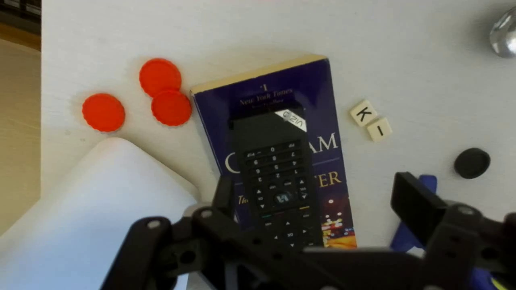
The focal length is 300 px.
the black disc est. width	0.032 m
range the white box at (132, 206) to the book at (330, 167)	0.159 m
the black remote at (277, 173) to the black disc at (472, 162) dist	0.208 m
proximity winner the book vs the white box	The white box
